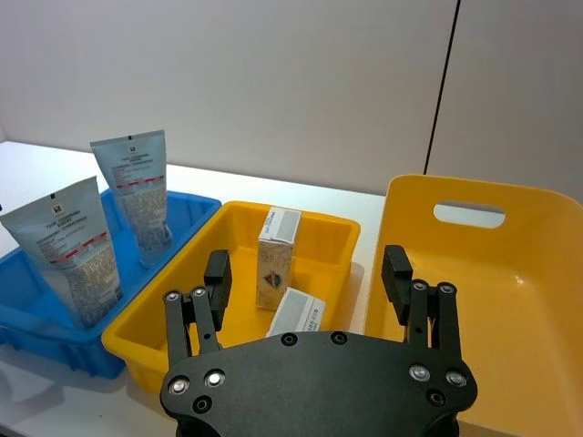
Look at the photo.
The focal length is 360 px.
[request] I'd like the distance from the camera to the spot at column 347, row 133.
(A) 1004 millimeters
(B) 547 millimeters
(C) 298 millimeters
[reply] B
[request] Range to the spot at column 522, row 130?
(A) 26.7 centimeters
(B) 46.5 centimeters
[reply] B
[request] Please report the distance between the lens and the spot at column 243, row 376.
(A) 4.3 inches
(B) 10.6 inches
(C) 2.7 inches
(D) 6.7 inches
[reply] A
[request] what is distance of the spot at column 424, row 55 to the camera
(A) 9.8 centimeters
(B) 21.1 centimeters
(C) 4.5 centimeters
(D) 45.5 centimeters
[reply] D
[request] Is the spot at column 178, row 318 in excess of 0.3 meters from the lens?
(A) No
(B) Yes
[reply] A
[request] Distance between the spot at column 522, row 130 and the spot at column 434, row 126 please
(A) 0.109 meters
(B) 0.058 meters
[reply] A
